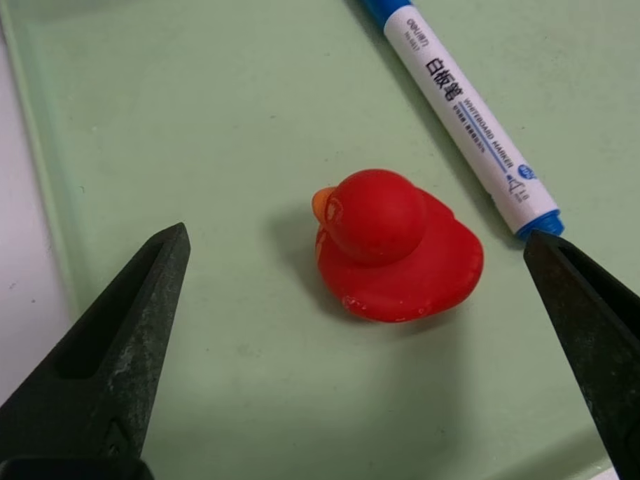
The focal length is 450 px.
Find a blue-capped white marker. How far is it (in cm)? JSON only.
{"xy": [467, 115], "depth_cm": 16.7}
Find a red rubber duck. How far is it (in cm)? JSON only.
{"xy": [397, 247], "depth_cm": 12.6}
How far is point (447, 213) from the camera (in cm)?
14.5
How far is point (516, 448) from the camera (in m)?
0.142
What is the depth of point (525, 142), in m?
0.185
